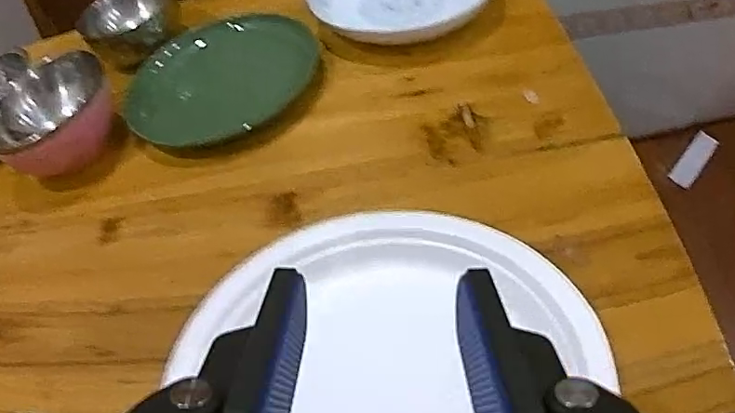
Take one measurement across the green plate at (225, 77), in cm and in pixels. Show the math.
Actual span ≈ 17.9 cm
Edge pixels: (123, 115), (319, 45)
Span in the image = √((319 - 123)² + (115 - 45)²) = 208 px
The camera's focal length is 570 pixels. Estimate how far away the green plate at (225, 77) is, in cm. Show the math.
Depth = focal length · actual span / span in the image = 570 · 17.9 / 208 = 49.1 cm
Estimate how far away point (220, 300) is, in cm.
30.5
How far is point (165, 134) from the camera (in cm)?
43.9
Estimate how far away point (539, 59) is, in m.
0.45
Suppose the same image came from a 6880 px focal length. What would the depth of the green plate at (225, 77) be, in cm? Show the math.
Depth = focal length · actual span / span in the image = 6880 · 17.9 / 208 = 592.1 cm
